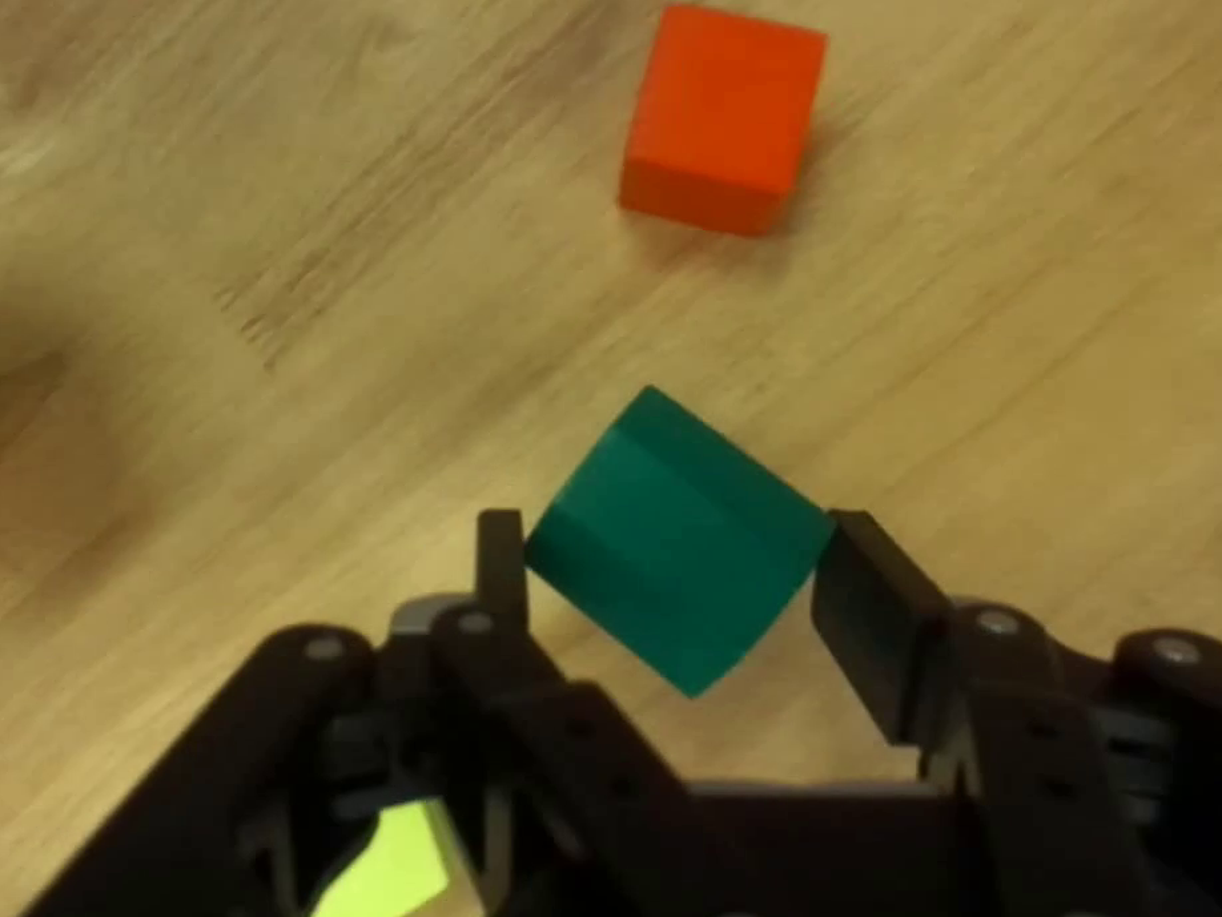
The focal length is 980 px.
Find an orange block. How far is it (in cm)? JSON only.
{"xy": [723, 116], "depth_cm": 18.5}
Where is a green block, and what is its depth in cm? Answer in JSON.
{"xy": [683, 554], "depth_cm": 15.9}
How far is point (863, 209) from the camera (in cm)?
21.1
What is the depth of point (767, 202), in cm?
19.1
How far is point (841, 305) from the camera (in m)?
0.210
